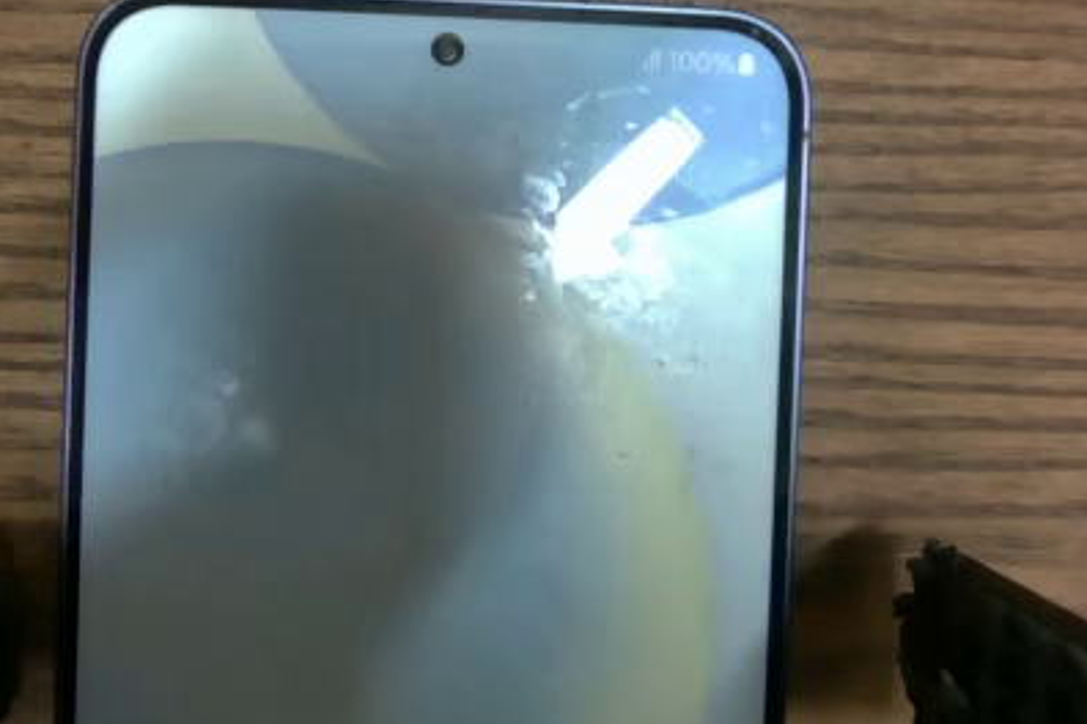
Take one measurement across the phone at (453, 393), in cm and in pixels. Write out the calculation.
True span ~ 7.8 cm
Endpoints: (70, 380), (797, 406)
Apparent span = sqrt((797 - 70)**2 + (406 - 380)**2) = 727 px
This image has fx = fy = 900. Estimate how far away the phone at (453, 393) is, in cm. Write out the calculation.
Distance from the camera = focal length * true span / apparent span = 900 * 7.8 / 727 = 9.7 cm
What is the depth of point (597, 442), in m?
0.095
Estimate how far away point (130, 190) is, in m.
0.092
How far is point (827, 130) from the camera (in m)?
0.100
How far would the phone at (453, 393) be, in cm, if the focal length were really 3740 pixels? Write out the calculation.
Distance from the camera = focal length * true span / apparent span = 3740 * 7.8 / 727 = 40.1 cm
